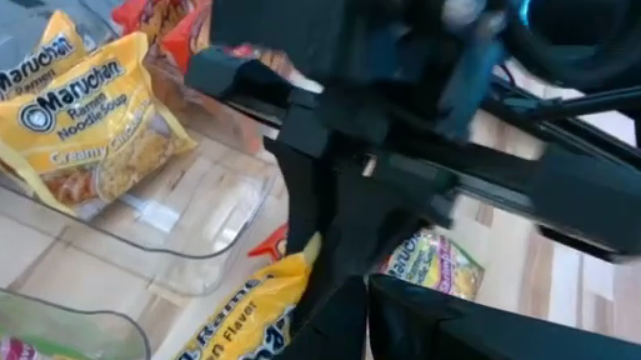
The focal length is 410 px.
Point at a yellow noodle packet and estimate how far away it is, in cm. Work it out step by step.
Pixel: (83, 136)
Edges: (53, 81), (109, 202)
Apparent size = sqrt((109 - 53)**2 + (202 - 81)**2) = 133 px
Actual size ~ 10.6 cm
Depth = focal length * actual size / apparent size = 410 * 10.6 / 133 = 32.7 cm
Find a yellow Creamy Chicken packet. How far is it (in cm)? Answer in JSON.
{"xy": [241, 336], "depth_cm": 14.2}
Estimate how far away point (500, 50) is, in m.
0.144
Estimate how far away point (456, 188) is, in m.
0.140
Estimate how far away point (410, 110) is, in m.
0.140
